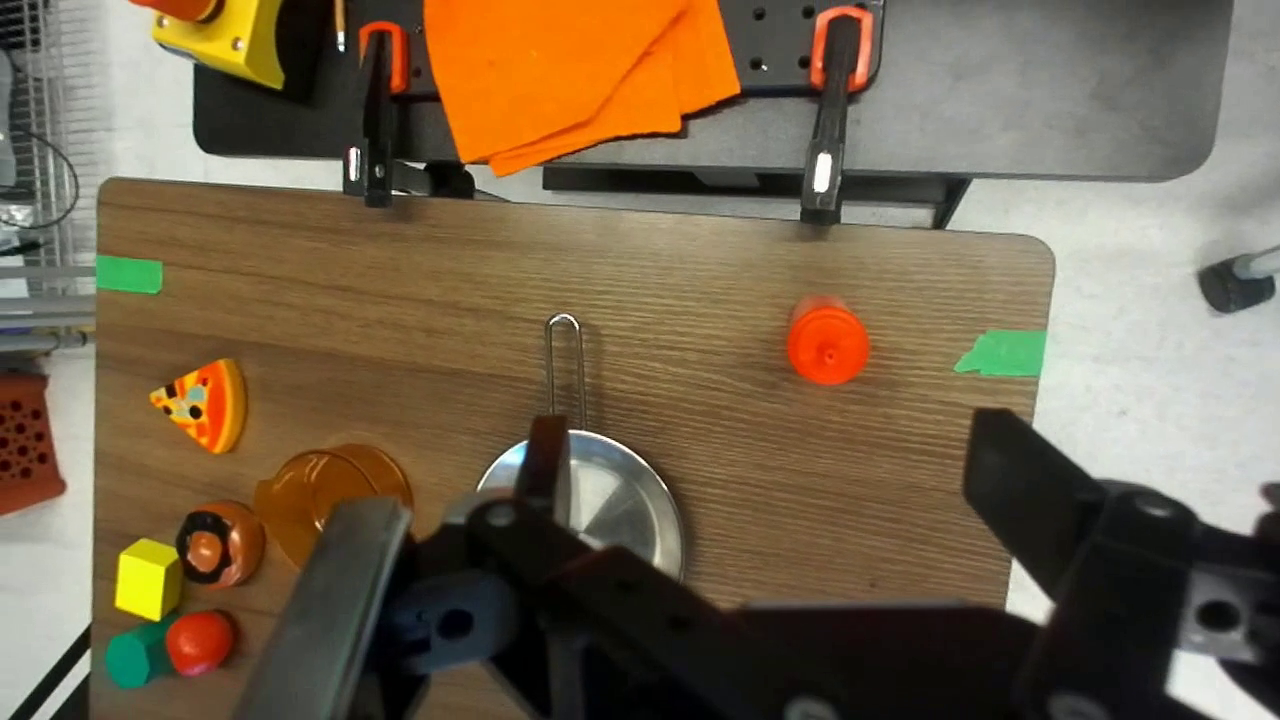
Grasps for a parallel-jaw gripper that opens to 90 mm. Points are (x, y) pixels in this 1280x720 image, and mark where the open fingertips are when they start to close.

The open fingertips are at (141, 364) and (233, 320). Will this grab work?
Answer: No

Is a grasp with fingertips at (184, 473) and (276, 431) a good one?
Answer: No

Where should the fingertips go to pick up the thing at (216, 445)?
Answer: [[205, 351], [229, 465]]

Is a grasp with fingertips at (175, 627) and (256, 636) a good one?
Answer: No

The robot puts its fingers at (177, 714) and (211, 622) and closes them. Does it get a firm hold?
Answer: No

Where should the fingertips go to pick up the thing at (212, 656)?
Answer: [[204, 587], [231, 676]]

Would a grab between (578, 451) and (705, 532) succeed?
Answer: Yes

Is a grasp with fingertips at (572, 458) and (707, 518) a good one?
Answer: Yes

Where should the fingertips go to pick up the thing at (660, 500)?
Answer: [[577, 449], [705, 521]]

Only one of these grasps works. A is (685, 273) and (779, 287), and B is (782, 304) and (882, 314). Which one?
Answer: B

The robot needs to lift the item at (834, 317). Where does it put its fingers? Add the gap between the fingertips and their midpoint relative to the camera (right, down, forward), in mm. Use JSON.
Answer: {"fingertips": [[769, 340], [889, 343]], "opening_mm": 55, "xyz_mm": [90, -8, 349]}

